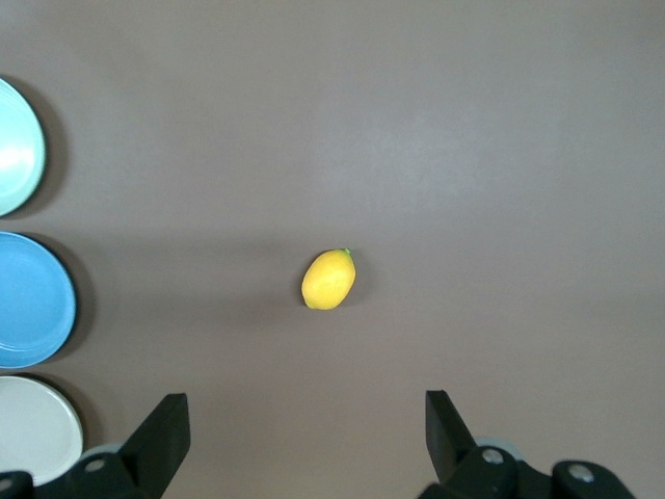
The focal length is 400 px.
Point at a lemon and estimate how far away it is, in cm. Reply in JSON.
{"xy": [328, 280], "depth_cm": 52.0}
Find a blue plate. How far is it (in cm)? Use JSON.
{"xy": [37, 298], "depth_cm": 57.5}
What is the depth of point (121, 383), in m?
0.60
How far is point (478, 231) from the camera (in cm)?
56.6
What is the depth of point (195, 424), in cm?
60.9
